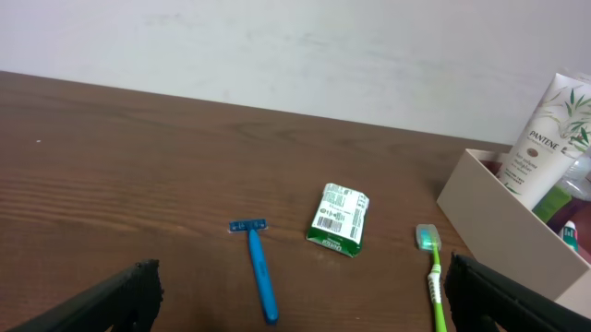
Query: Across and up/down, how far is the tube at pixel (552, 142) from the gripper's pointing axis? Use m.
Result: Right 0.257 m, down 0.038 m
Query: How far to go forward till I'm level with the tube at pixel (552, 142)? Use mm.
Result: About 210 mm
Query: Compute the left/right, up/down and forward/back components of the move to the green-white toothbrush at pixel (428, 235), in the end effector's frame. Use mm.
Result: Right 154 mm, down 158 mm, forward 213 mm
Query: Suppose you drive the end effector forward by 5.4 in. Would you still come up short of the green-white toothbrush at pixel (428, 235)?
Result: Yes
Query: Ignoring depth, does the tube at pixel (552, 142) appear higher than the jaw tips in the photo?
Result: Yes
